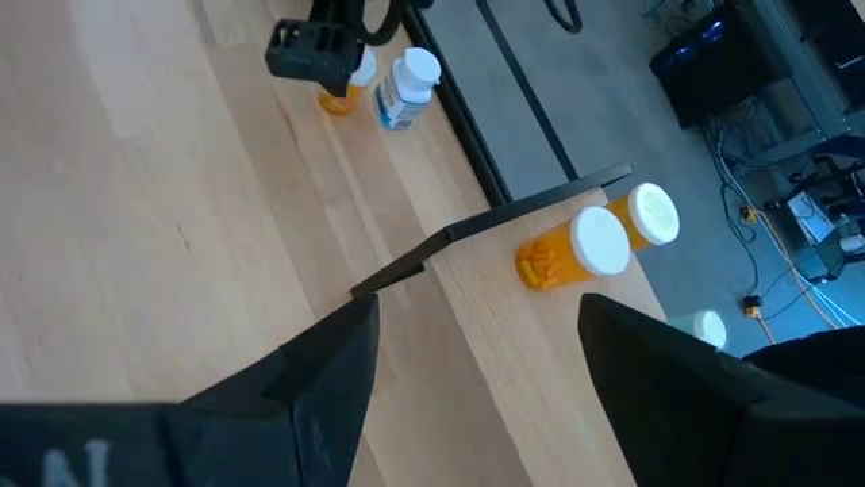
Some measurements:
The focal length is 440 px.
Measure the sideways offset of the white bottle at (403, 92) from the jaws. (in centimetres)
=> Left by 4.2 cm.
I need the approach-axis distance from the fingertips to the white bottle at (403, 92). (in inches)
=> 14.6 in.
